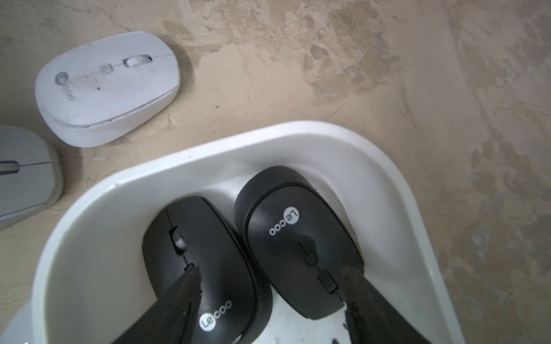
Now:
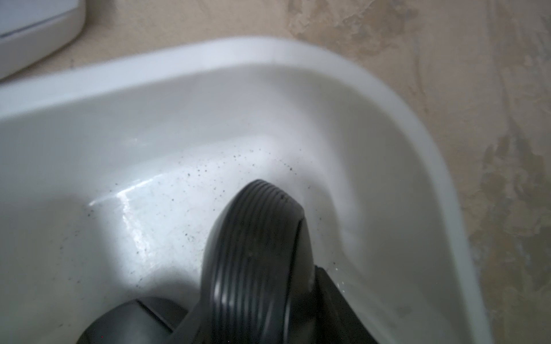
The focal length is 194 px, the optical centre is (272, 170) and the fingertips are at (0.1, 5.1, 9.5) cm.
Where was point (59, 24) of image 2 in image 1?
[165, 98]
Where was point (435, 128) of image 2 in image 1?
[424, 139]
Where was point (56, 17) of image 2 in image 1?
[163, 95]
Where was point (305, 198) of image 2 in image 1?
[325, 194]
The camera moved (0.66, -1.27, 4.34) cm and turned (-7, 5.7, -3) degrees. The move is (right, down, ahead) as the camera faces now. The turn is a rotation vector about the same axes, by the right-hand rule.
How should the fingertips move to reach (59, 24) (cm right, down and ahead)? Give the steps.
Match in image 1: (165, 98)
Lens distortion: small
Without the rotation = (165, 98) rotated by (7, -5.7, 3) degrees = (136, 57)
Shift in x = 136 − 59 = 77 px
Pixels from centre = 136 − 272 = -136 px
Depth = (focal length × move right − pixels from centre × move ahead) ÷ shift = (194 × 0.66 − (-136) × 4.34) ÷ 77 = (128.04 − (-590.24)) ÷ 77 = 718.28 ÷ 77 = 9.3 cm
Right of the camera ≈ -10.3 cm
Down from the camera ≈ -6.6 cm
Offset = (right, down, depth) − fingertips = (-10.3, -6.6, 9.3) − (0.1, 5.1, 9.5) = (-10.4, -11.7, -0.2) cm
Would the fingertips close on that exact spot? no
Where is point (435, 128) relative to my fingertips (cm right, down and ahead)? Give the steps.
Match in image 1: (424, 139)
Lens distortion: small
Without the rotation = (424, 139) rotated by (7, -5.7, 3) degrees = (400, 124)
Shift in x = 400 − 435 = -35 px
Pixels from centre = 400 − 272 = 128 px
Depth = (focal length × move right − pixels from centre × move ahead) ÷ shift = (194 × 0.66 − 128 × 4.34) ÷ (-35) = (128.04 − 555.52) ÷ (-35) = -427.48 ÷ (-35) = 12.2 cm
Right of the camera = (x − centre x) × depth ÷ focal length = (435 − 272) × 12.2 ÷ 194 = 10.3 cm
Down from the camera = (y − centre y) × depth ÷ focal length = (128 − 170) × 12.2 ÷ 194 = -2.6 cm
Offset = (right, down, depth) − fingertips = (10.3, -2.6, 12.2) − (0.1, 5.1, 9.5) = (10.2, -7.7, 2.7) cm
Would the fingertips close on that exact spot? no
